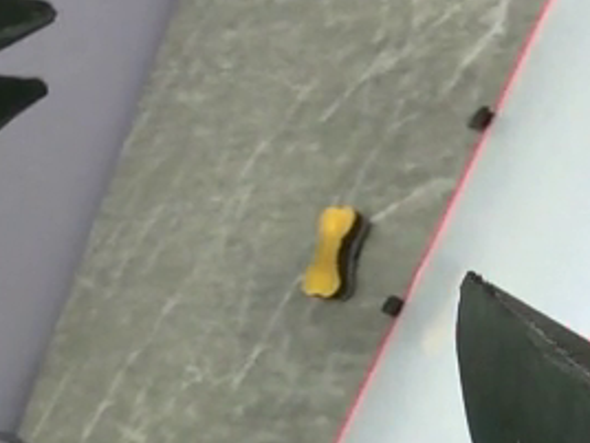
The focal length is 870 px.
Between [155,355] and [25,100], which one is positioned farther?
[155,355]

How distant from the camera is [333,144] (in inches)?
29.58

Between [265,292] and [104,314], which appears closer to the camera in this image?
[265,292]

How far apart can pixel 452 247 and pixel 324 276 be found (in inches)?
5.98

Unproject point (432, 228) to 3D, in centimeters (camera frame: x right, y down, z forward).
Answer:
(10.0, 0.4, 64.6)

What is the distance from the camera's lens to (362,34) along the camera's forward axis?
77.9 cm

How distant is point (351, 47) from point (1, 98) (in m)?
0.360

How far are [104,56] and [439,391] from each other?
0.684 meters

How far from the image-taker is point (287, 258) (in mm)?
739

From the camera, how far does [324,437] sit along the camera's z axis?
0.642 m

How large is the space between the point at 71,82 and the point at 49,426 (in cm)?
37.9

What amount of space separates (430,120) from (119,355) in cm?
38.6

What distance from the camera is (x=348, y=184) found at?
2.362 feet

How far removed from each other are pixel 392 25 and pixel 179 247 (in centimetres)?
29.4

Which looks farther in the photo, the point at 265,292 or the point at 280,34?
the point at 280,34

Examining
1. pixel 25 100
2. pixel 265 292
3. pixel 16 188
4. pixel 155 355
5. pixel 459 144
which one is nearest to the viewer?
pixel 25 100

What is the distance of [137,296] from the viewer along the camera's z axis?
0.863 m

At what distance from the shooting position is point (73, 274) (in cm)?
97.6

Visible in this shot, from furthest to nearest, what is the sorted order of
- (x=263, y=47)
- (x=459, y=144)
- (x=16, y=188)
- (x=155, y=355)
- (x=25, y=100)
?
(x=16, y=188) > (x=263, y=47) > (x=155, y=355) > (x=459, y=144) > (x=25, y=100)

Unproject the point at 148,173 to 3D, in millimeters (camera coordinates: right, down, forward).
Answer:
(-160, -53, 934)

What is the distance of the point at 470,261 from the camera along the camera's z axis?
50.1cm

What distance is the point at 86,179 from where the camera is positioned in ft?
3.243

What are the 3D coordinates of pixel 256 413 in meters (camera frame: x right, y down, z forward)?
(-0.032, 0.153, 0.699)
